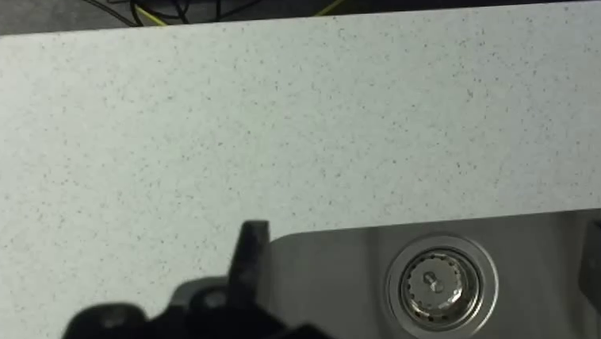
How far is pixel <97, 169> located from the sink drain @ <435, 286> in millimeters? Roughly is fine.
Answer: 365 mm
Seen from the camera, which is farther off, pixel <437, 134> or the sink drain @ <435, 286>?
Answer: The sink drain @ <435, 286>
depth from camera for pixel <97, 169>
(Unit: millimeters) Roughly is fine.
Answer: 421 mm
How far is pixel <551, 99> from me, looking through this camera in millimeters? Roughly is fine.
Answer: 432 mm
depth of pixel <308, 21>
(Unit: millimeters) Roughly is fine.
Answer: 419 mm
Pixel <479, 331> is how far from the camera in millimeters? Roughly is fine.
Answer: 603 mm
depth from camera for pixel <1, 25>
(Unit: millimeters) Roughly is fine.
Answer: 1309 mm
